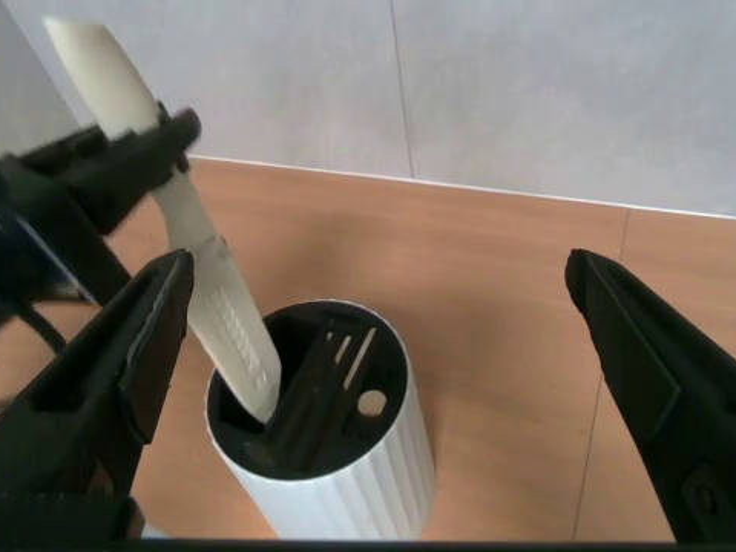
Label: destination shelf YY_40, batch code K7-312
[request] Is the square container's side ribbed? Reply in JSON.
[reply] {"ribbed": true, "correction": "The container is round, not square."}
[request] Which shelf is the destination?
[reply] The destination is shelf YY_40.
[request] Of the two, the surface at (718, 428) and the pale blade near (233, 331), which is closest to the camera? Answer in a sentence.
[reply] That would be the surface at (718, 428).
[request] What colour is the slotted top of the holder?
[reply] Black
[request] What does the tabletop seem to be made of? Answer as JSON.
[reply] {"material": "wood or wood-look laminate"}
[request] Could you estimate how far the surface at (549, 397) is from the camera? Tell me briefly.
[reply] About 529 millimetres.
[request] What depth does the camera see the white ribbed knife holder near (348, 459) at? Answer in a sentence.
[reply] That's 307 millimetres.
